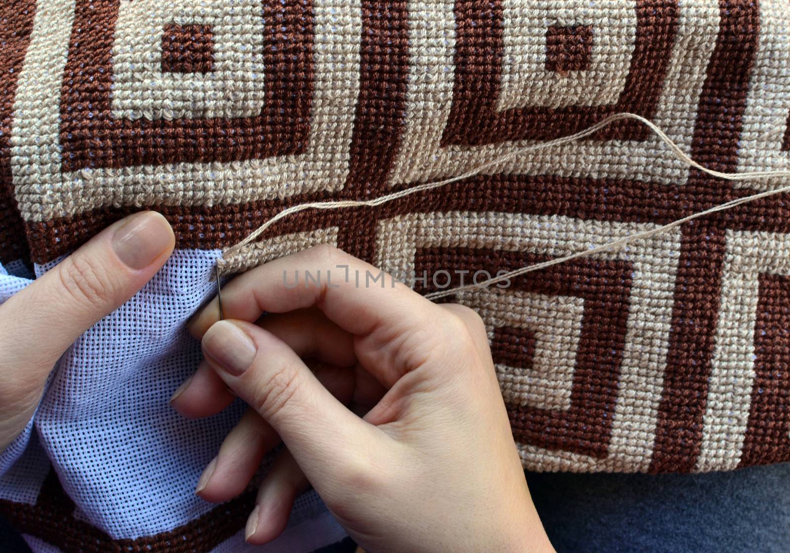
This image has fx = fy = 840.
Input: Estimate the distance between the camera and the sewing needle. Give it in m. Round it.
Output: Around 0.25 m.
